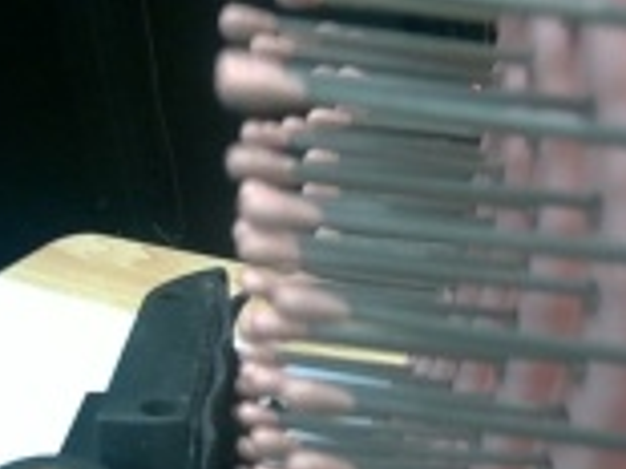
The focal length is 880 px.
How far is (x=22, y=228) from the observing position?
1.416 m

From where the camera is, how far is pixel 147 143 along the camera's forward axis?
141.0 cm

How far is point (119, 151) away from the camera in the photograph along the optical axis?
4.499 ft

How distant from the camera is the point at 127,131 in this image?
1.376m

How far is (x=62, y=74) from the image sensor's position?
1.423 meters

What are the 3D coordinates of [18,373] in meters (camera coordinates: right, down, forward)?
(-0.138, 0.065, 0.403)

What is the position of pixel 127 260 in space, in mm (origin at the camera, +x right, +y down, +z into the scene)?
(-116, 17, 542)

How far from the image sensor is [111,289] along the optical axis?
1.674 ft

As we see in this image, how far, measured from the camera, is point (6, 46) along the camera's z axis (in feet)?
4.385

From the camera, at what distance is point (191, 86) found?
1.414 m

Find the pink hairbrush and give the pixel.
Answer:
(567, 264)
